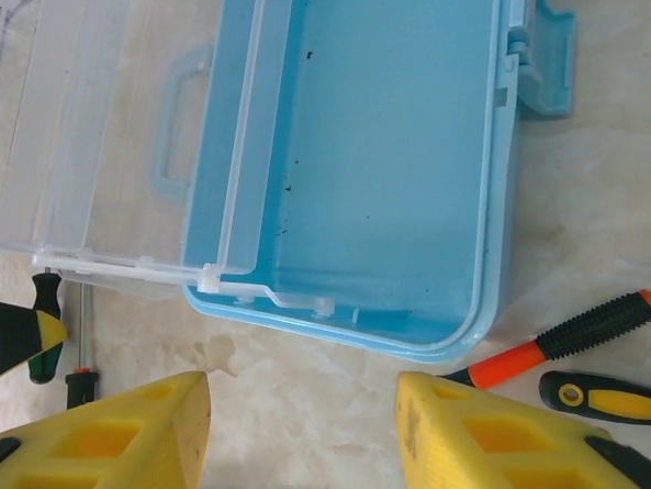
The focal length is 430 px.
> If the two vertical halves of the frame changed places, would the black-handled screwdriver at (42, 367) be found to the right of the centre line?
Yes
> Suppose the handle at (583, 395) and the black-handled screwdriver at (42, 367) traded spots. Would the handle at (583, 395) then be nearer the camera than the black-handled screwdriver at (42, 367)?
No
> Copying the photo's arrangement of the handle at (583, 395) and the black-handled screwdriver at (42, 367) onto a shelf, which side would the handle at (583, 395) occupy, left or right?
Right
